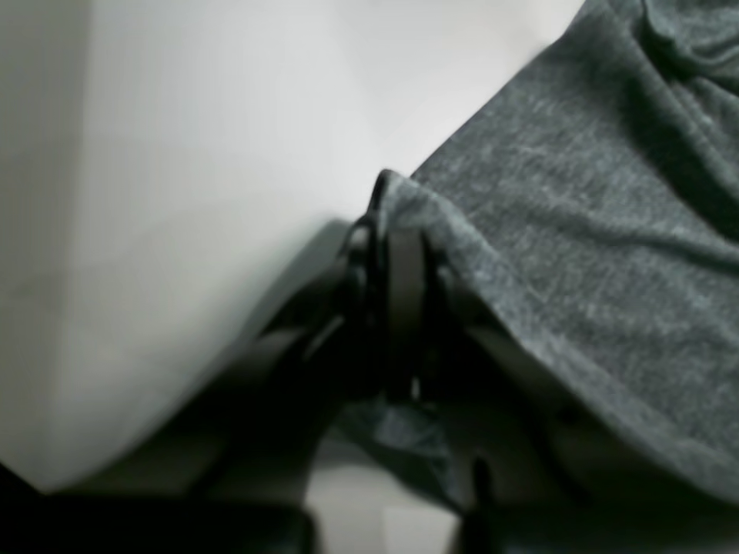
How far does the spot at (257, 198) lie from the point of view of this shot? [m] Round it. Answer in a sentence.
The estimated depth of the spot at (257, 198) from the camera is 0.17 m.

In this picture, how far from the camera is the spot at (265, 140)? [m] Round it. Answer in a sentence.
The distance from the camera to the spot at (265, 140) is 0.17 m.

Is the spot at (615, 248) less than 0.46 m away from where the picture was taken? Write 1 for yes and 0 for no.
1

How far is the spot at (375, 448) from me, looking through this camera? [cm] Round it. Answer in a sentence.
From where the picture was taken, the spot at (375, 448) is about 16 cm away.

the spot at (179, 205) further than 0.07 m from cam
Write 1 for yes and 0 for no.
1

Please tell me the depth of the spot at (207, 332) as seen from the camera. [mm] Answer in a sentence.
The depth of the spot at (207, 332) is 159 mm.

